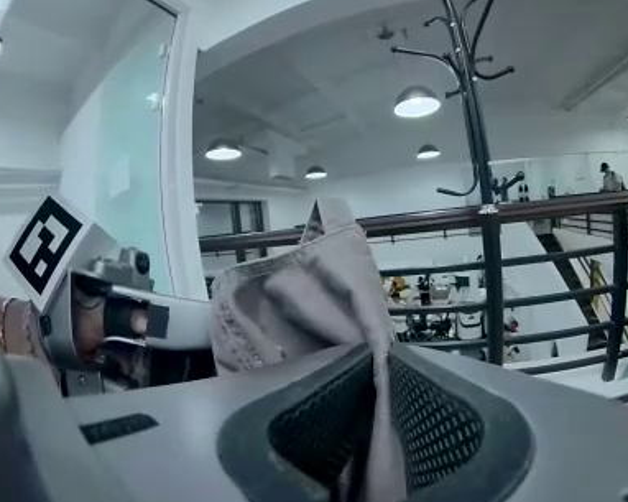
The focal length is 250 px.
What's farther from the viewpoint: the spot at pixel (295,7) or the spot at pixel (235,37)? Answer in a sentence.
Between the spot at pixel (295,7) and the spot at pixel (235,37), the more distant from the lens is the spot at pixel (235,37).
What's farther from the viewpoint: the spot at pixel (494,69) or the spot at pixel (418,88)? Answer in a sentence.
Between the spot at pixel (494,69) and the spot at pixel (418,88), the more distant from the lens is the spot at pixel (494,69).
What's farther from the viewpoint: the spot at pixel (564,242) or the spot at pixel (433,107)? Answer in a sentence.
Between the spot at pixel (564,242) and the spot at pixel (433,107), the more distant from the lens is the spot at pixel (564,242).
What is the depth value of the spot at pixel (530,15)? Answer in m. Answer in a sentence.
Along the camera's viewing axis, the spot at pixel (530,15) is 1.42 metres out.
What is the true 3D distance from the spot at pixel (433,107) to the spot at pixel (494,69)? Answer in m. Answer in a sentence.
The spot at pixel (433,107) and the spot at pixel (494,69) sit about 1.96 metres from each other.
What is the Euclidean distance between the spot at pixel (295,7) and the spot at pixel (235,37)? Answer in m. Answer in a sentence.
The distance from the spot at pixel (295,7) to the spot at pixel (235,37) is 0.41 metres.
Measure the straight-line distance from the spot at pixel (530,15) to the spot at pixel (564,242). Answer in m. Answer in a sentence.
A straight line from the spot at pixel (530,15) to the spot at pixel (564,242) would be 5.07 metres long.
